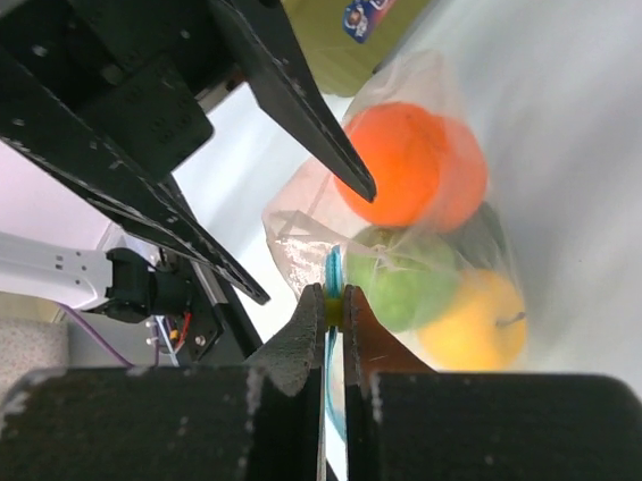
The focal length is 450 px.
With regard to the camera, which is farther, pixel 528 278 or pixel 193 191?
pixel 193 191

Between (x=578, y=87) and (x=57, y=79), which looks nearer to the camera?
(x=57, y=79)

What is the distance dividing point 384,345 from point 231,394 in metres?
0.06

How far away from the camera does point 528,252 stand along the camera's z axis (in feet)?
1.19

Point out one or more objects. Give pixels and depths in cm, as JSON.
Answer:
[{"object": "zip strip", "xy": [333, 278], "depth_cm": 14.2}]

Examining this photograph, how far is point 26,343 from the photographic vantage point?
2.670 feet

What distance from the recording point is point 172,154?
0.21 m

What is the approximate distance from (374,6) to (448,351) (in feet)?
1.14

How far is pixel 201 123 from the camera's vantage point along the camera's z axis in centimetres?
20.4

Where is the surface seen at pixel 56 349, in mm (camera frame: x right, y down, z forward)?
(-494, 205, 837)

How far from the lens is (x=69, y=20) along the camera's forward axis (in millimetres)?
157

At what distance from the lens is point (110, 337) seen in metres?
0.80

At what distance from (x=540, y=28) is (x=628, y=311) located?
262mm

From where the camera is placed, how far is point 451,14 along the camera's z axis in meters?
0.47

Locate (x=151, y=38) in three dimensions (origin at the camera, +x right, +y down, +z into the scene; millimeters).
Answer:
(-65, -78, 173)

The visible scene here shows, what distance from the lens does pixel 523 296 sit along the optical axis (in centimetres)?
35.2

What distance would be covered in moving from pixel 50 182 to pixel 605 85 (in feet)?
2.72

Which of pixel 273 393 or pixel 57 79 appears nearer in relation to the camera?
pixel 273 393
